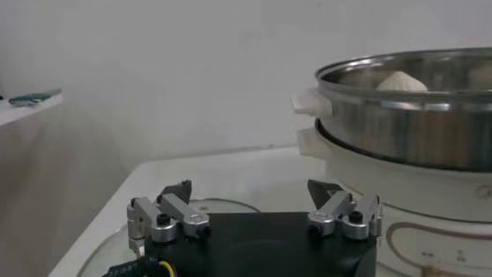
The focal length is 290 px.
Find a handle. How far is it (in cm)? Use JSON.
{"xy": [309, 103], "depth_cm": 35.0}
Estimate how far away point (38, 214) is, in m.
0.82
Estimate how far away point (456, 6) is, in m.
0.61
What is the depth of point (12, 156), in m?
0.77
